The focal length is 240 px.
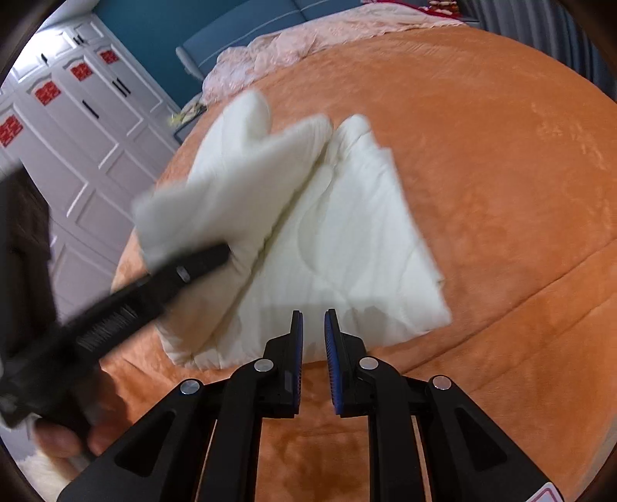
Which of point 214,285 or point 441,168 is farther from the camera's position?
point 441,168

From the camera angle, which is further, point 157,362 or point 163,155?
point 163,155

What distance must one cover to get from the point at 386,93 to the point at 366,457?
58.1 centimetres

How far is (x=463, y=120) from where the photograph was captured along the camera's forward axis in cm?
26.5

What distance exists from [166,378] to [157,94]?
231.7 cm

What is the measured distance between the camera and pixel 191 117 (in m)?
1.476

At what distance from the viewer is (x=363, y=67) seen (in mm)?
539

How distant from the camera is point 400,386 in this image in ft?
0.211

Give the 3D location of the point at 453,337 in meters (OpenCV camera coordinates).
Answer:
(0.111, 0.059, 0.155)

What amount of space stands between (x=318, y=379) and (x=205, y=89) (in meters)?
1.763

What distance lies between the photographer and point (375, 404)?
0.198ft

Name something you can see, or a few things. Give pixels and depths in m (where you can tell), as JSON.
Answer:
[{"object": "orange bed", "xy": [501, 162], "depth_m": 0.206}, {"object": "cream quilted garment", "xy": [339, 247]}]

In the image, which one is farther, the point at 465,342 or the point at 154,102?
the point at 154,102

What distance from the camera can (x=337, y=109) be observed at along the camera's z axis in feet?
1.428

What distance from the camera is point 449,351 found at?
0.151 m

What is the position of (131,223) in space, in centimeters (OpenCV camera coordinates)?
(-112.0, -23.4, 116.7)

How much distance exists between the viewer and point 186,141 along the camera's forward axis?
947 millimetres

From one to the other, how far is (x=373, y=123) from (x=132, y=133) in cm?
177.3
